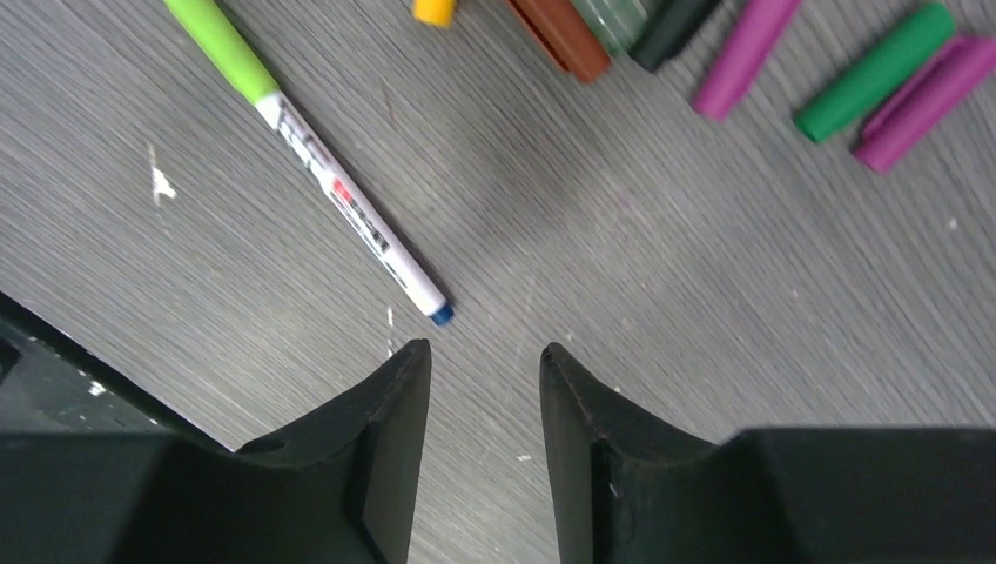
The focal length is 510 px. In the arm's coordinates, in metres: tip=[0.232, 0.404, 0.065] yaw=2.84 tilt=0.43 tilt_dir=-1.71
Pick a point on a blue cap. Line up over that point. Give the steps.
Blue cap: pixel (441, 317)
Spot straight below the gripper: (493, 277)
Offset right in the image ≈ -0.020 m
Offset up in the image ≈ -0.014 m
Image right, in the arm's axes = (cos(yaw), sin(yaw)) = (cos(2.84), sin(2.84)) = (-0.955, 0.297)
Image up, in the arm's axes = (-sin(yaw), cos(yaw)) = (-0.297, -0.955)
Move = offset right * image right + offset up * image up = -0.020 * (-0.955, 0.297) + (-0.014) * (-0.297, -0.955) = (0.023, 0.007) m
New position = tip + move = (0.232, 0.404) + (0.023, 0.007) = (0.255, 0.411) m
Length of the move = sqrt(0.023^2 + 0.007^2) = 0.024 m
Lined up to begin with (within 0.02 m)? 0.024 >= 0.02, so no
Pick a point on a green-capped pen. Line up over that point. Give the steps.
Green-capped pen: pixel (236, 71)
Spot straight below the gripper: (493, 277)
Offset right in the image ≈ -0.080 m
Offset up in the image ≈ 0.075 m
Image right, in the arm's axes = (cos(yaw), sin(yaw)) = (cos(2.84), sin(2.84)) = (-0.955, 0.297)
Image up, in the arm's axes = (-sin(yaw), cos(yaw)) = (-0.297, -0.955)
Move = offset right * image right + offset up * image up = -0.080 * (-0.955, 0.297) + 0.075 * (-0.297, -0.955) = (0.054, -0.095) m
New position = tip + move = (0.232, 0.404) + (0.054, -0.095) = (0.286, 0.309) m
Length of the move = sqrt(0.054^2 + (-0.095)^2) = 0.109 m
Lined up to begin with (within 0.02 m)? 0.109 >= 0.02, so no
